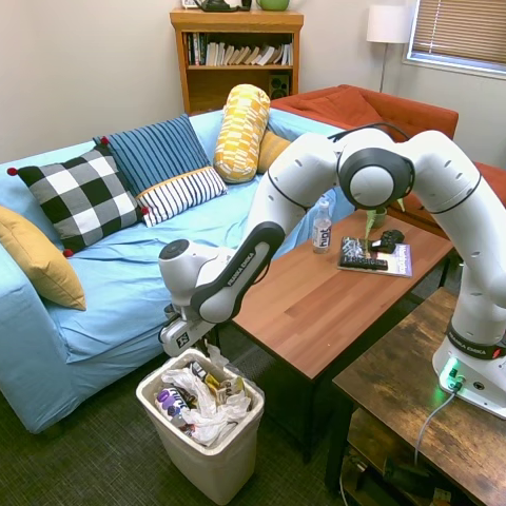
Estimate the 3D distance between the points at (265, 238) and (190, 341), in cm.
36.7
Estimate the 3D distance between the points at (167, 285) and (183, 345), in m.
0.162
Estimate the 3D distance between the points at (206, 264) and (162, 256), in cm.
8.9
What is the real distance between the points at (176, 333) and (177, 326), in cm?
1.6
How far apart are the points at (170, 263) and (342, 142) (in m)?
0.417
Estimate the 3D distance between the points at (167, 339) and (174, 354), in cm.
4.5
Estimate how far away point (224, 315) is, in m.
0.826
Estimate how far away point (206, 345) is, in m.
1.042
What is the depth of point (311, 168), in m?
0.736
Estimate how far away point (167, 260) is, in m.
0.858
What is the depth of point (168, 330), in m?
0.935
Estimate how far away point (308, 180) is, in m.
0.746
